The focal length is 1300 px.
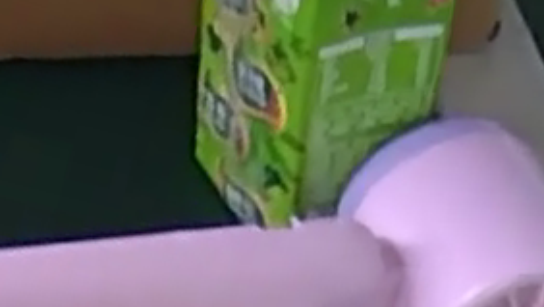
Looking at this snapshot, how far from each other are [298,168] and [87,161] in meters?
0.10

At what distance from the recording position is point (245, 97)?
351 millimetres

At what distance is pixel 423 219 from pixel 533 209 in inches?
1.03

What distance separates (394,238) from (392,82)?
4.0 cm

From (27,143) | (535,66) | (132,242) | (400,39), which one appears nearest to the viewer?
(132,242)

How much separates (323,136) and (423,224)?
35 millimetres

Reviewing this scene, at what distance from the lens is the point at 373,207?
0.33 meters

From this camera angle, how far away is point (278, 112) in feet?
1.11

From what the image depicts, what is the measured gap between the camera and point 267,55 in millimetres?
331

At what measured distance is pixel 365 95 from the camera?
33.5cm

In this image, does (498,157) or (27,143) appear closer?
(498,157)

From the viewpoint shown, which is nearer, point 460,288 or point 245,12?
point 460,288

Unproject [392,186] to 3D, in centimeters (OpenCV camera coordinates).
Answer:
(3.0, 0.8, 33.0)

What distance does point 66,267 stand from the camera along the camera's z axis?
0.28 m

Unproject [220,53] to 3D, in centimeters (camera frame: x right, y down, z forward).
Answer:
(-1.4, -2.8, 36.7)

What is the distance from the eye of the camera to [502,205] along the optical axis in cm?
32.0

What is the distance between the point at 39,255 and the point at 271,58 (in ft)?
0.28

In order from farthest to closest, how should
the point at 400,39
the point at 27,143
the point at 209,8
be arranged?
the point at 27,143 → the point at 209,8 → the point at 400,39

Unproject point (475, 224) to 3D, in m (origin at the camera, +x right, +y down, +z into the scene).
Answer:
(0.049, 0.017, 0.319)

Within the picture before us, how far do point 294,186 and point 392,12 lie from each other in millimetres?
55

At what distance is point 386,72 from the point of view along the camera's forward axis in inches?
13.03

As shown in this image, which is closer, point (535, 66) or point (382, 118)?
point (382, 118)

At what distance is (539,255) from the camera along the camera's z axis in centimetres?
30.7
